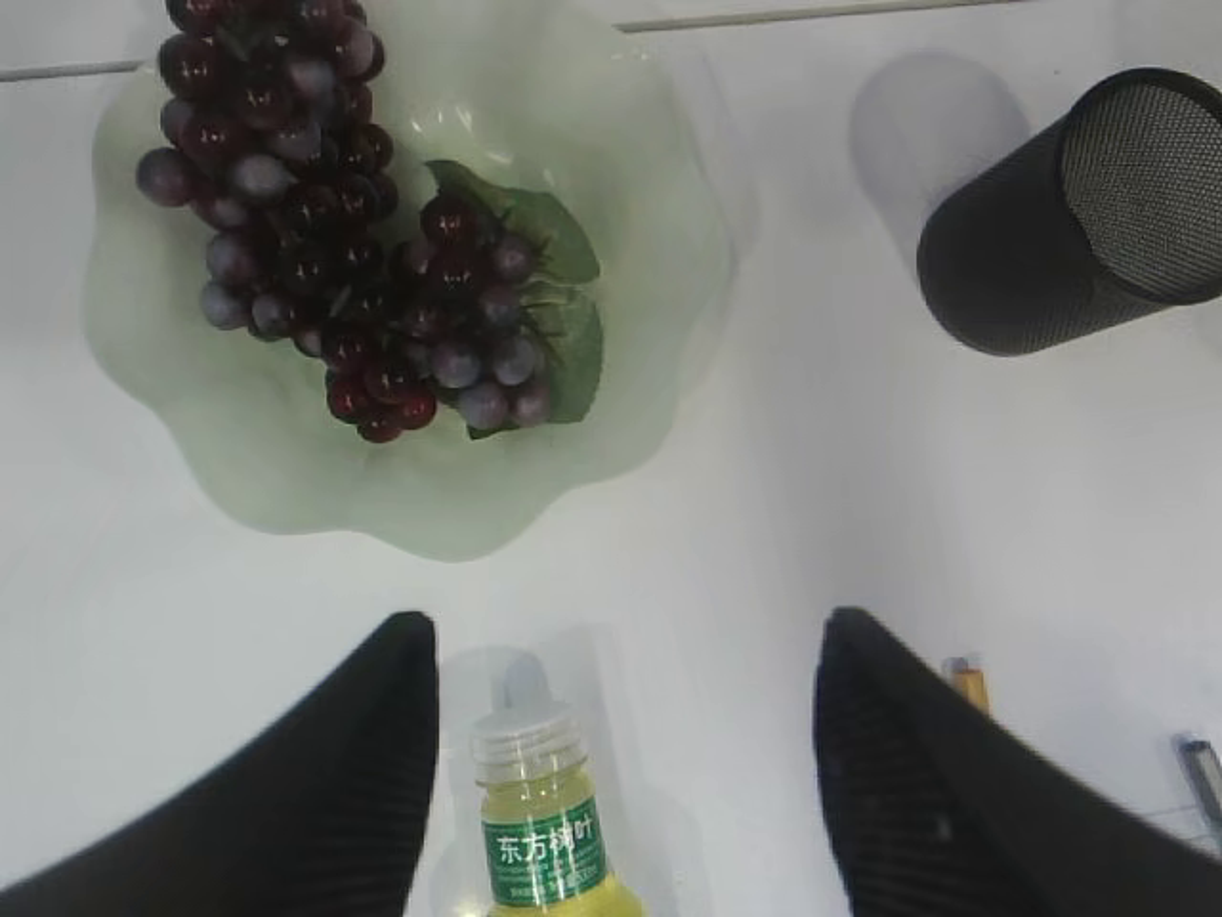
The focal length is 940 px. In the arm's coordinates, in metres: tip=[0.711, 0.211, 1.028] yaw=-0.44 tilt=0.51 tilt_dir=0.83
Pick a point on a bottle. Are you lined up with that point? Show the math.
Bottle: at (548, 868)
Going straight down, the gripper lands at: (514, 583)
Error right in the picture ≈ 0.010 m
Error up in the picture ≈ -0.090 m
Picture right, in the arm's axes = (cos(yaw), sin(yaw)) = (cos(-0.44), sin(-0.44)) = (0.905, -0.426)
Picture up, in the arm's axes = (-sin(yaw), cos(yaw)) = (0.426, 0.905)
Move = error right · picture right + error up · picture up = 0.010 · (0.905, -0.426) + (-0.090) · (0.426, 0.905) = (-0.029, -0.086) m
Target = tip + move = (0.711, 0.211) + (-0.029, -0.086) = (0.682, 0.125) m
Length of the move = √((-0.029)² + (-0.086)²) = 0.091 m
Lined up (within 0.02 m)? 0.091 ≥ 0.02, so no
